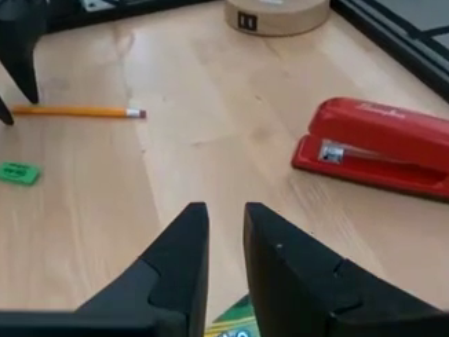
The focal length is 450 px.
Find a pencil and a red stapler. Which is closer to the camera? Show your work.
Pencil: pixel (21, 110), depth ≈ 49.9 cm
Red stapler: pixel (382, 146), depth ≈ 33.7 cm
Compare the depths: 33.7 < 49.9
Answer: red stapler
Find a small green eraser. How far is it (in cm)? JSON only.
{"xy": [18, 174], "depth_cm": 41.7}
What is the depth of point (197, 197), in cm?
37.5
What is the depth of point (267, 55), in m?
0.537
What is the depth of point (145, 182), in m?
0.396
